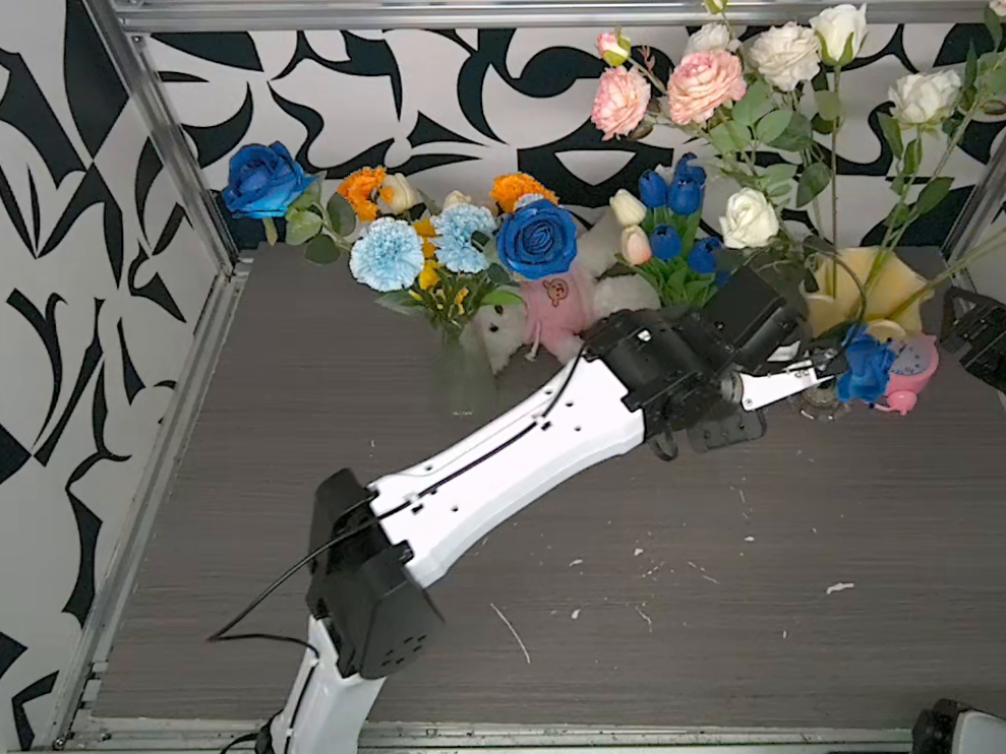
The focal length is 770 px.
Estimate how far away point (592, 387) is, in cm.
51.6
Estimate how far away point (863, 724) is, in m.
0.805
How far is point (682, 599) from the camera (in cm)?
88.8
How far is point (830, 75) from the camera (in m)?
0.843
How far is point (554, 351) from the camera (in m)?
1.070
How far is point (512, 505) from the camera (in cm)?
50.1
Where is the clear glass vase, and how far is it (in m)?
(462, 394), 1.004 m
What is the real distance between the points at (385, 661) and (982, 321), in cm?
61.3
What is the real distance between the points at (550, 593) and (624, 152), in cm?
63.9
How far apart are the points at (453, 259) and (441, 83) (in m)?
0.418
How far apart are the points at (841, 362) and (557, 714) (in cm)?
46.9
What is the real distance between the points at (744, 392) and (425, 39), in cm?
63.7
